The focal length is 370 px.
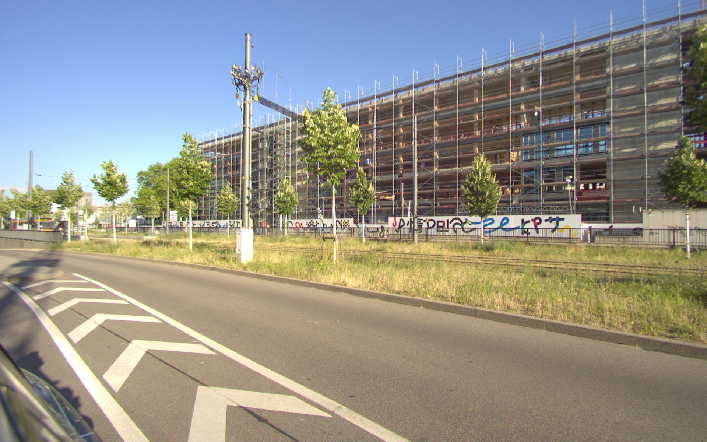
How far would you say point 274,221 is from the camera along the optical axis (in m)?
72.1

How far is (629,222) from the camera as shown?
34385 mm

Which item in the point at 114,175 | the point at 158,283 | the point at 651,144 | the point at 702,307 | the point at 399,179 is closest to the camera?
the point at 702,307

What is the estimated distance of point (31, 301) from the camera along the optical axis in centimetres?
750

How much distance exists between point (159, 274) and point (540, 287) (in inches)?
419

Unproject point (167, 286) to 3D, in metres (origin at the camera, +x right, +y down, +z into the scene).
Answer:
(-4.49, 1.62, 9.13)

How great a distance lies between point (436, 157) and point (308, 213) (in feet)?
76.2

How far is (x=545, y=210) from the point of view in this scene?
4022 centimetres

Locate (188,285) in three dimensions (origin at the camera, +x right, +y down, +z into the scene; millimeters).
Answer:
(-4054, 1618, 9320)

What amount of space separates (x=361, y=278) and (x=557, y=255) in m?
13.8

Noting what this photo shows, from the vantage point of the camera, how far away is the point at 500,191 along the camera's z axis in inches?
946

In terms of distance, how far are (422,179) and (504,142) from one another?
36.3ft

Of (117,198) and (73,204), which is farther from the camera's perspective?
(73,204)

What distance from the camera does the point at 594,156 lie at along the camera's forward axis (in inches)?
1484

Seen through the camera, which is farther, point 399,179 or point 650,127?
point 399,179

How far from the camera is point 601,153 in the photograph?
35795 millimetres

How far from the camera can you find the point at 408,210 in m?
43.4

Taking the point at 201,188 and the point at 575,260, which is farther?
the point at 201,188

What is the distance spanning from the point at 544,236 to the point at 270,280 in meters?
31.7

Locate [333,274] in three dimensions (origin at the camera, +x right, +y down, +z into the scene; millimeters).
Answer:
(-372, 1382, 9485)

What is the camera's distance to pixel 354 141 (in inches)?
500

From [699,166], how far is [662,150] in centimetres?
2154

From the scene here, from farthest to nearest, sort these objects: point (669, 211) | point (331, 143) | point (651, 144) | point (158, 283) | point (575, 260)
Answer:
point (651, 144)
point (669, 211)
point (575, 260)
point (331, 143)
point (158, 283)
